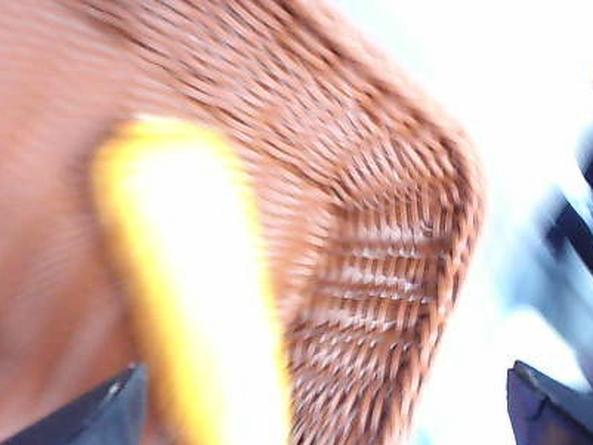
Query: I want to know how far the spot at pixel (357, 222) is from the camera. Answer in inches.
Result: about 12.2 inches
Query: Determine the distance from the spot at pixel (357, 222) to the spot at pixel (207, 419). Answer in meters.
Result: about 0.112 meters
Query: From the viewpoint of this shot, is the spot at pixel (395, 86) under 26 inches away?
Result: yes
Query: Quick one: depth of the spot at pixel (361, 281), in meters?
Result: about 0.294 meters
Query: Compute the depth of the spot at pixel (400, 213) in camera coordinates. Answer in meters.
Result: about 0.296 meters
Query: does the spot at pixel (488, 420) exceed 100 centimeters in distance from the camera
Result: no
